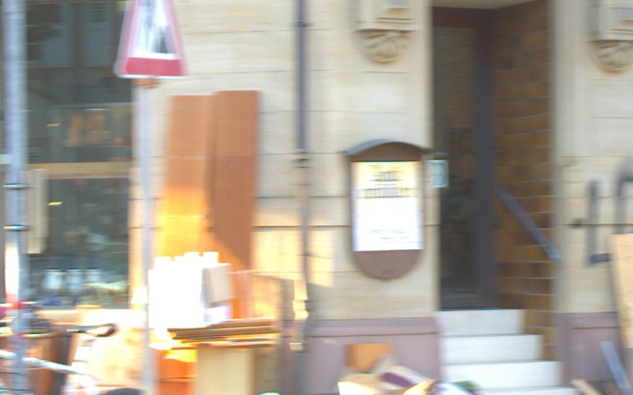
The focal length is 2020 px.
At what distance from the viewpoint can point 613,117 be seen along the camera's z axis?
1488 centimetres

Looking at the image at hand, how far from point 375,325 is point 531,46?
275cm

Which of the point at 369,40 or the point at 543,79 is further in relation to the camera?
the point at 543,79

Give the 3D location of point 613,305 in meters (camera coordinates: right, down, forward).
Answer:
(2.19, 0.79, 14.82)

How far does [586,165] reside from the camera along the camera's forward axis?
48.6ft

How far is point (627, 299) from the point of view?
1487cm

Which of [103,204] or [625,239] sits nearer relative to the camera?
[625,239]

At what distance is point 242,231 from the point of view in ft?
46.0

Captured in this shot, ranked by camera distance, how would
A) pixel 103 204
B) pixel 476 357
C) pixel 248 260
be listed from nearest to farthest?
pixel 248 260 → pixel 476 357 → pixel 103 204

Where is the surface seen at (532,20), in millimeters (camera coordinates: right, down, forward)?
(1649, -1352, 15449)

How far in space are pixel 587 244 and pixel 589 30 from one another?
5.15 feet

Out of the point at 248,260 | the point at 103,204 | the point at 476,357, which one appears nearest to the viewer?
the point at 248,260

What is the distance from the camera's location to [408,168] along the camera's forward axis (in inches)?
557

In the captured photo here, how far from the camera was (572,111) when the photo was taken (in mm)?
14884

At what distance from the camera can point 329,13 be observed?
1399 cm

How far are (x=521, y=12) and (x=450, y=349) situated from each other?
2.91 meters

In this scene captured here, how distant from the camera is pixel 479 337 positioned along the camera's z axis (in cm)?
1512

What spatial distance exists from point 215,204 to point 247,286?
25.6 inches

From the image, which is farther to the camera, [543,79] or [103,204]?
[103,204]

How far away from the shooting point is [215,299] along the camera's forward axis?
43.2ft

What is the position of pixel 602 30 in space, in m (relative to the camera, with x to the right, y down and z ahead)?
(2.10, -1.22, 14.81)

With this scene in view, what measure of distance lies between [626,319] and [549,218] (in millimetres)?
980

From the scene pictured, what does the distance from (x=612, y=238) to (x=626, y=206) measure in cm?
27
